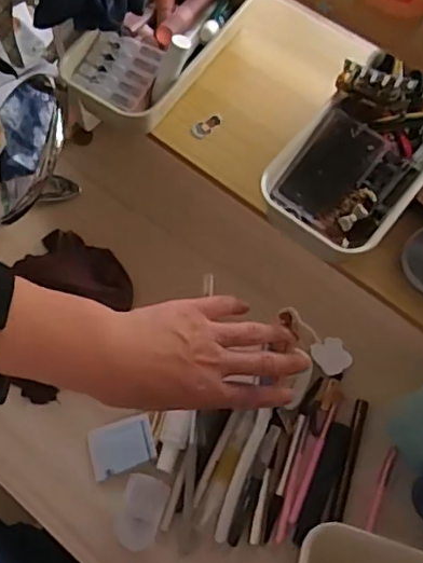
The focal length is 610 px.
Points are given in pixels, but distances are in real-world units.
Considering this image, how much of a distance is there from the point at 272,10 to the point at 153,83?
0.19 metres

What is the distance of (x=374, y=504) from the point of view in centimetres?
52.7

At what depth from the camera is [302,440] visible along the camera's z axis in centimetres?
54.0

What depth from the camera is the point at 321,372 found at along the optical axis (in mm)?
555

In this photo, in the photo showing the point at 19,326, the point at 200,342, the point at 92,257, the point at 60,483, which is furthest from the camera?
the point at 92,257

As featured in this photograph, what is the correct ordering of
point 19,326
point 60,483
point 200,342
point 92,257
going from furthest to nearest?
1. point 92,257
2. point 60,483
3. point 200,342
4. point 19,326

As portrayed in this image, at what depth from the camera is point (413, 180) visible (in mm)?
488

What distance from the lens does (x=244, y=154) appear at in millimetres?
530

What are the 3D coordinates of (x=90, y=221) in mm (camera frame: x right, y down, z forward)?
(-134, -66, 644)

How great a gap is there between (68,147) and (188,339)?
1.059ft

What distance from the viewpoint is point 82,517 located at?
50.8 cm

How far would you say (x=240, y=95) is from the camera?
1.845 ft

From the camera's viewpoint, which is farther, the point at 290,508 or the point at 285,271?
the point at 285,271

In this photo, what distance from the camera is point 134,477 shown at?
1.685 ft

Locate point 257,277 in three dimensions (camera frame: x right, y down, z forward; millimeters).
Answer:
(44, -5, 635)

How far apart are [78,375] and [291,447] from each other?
240 millimetres

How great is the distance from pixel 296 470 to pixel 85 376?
0.24 m

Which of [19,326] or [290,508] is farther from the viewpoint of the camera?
[290,508]

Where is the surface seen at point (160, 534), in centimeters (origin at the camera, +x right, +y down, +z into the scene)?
(-4.4, 20.6, 50.4)

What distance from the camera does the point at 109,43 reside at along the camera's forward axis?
1.714 feet

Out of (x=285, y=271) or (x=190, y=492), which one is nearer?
(x=190, y=492)

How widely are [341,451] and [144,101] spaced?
34.5 cm

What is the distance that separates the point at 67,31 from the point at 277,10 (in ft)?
0.76
